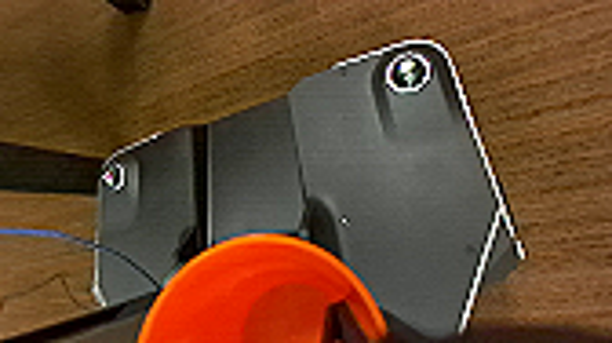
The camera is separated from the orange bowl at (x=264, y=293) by 0.149m.
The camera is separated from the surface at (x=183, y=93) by 0.879m.
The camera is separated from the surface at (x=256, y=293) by 0.146m.
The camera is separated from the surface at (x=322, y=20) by 0.737m.
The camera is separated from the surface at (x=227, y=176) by 0.569m.
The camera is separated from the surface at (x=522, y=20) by 0.562m.
